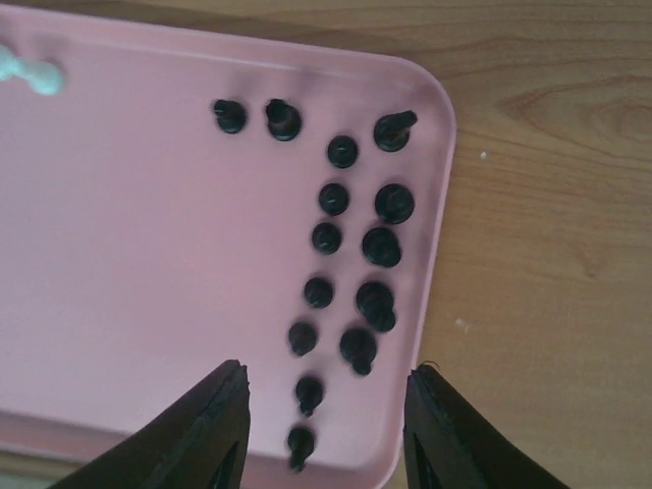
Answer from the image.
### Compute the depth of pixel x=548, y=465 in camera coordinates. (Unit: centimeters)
Around 21 cm.

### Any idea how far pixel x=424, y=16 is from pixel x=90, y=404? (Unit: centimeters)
Around 26 cm.

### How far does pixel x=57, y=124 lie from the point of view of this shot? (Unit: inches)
Around 8 in.

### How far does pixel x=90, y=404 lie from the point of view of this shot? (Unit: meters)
Around 0.21 m.

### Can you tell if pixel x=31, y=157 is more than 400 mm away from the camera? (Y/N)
N.

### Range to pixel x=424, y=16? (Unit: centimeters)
Around 19 cm.

